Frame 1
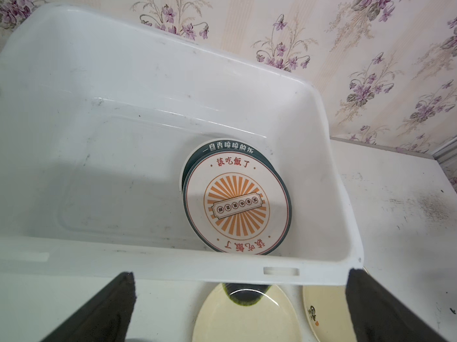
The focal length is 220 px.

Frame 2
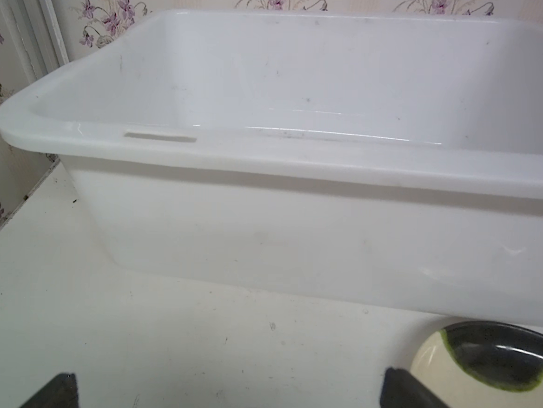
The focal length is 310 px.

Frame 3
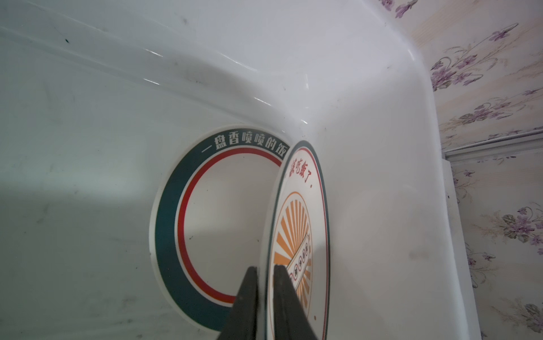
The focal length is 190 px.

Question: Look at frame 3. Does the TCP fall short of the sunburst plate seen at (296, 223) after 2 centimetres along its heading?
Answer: Yes

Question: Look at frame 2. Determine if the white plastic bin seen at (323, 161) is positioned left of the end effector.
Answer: No

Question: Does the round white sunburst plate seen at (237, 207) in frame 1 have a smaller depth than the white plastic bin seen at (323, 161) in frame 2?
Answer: No

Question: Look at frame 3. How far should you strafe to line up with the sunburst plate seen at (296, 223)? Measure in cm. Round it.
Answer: right: 2

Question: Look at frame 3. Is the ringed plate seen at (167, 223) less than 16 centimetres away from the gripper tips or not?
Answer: Yes

